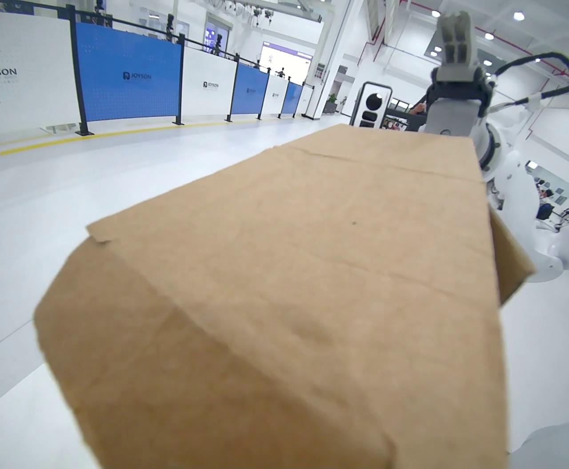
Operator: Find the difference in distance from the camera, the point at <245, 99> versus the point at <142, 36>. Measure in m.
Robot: 2.27
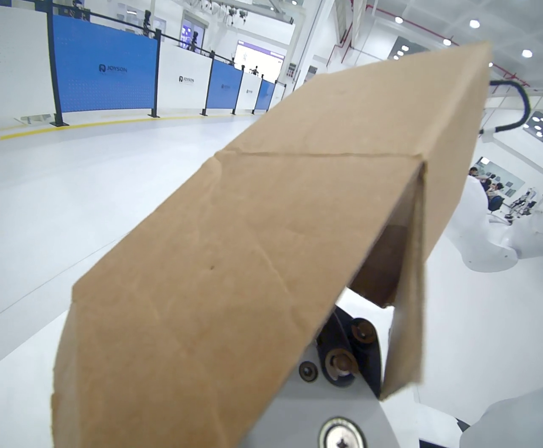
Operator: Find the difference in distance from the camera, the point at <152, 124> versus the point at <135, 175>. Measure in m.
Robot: 1.21
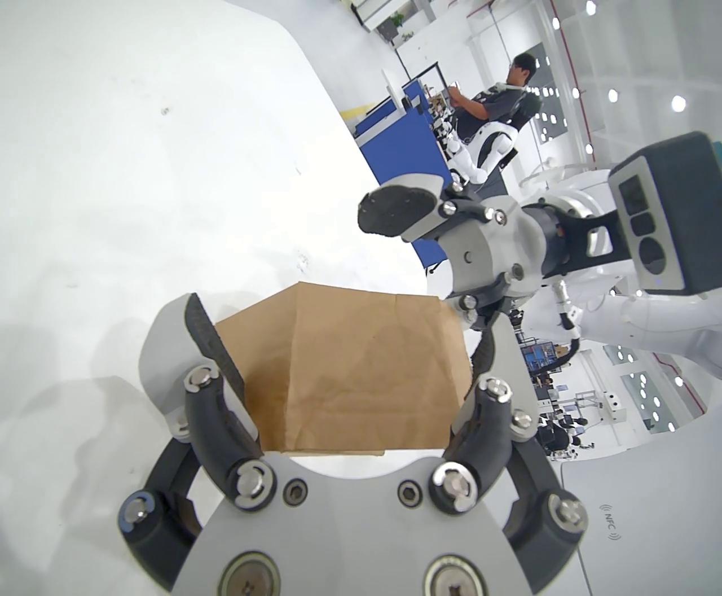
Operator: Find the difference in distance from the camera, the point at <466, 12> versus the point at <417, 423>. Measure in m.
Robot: 4.75
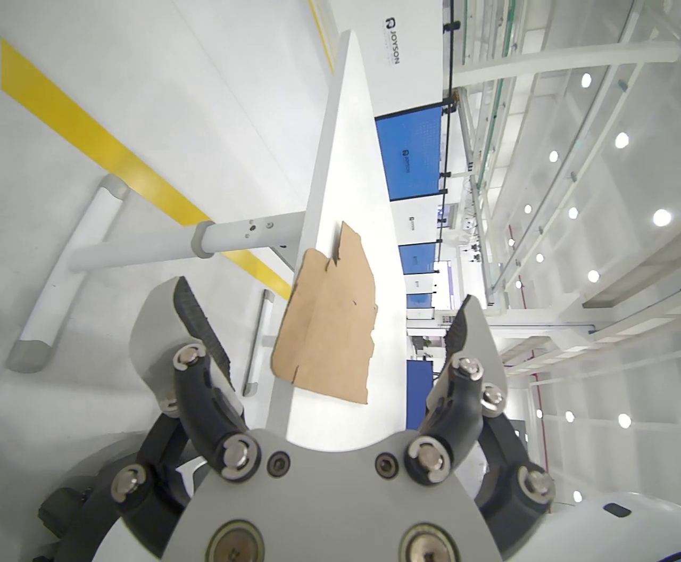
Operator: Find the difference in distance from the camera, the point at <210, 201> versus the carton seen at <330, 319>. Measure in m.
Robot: 0.81
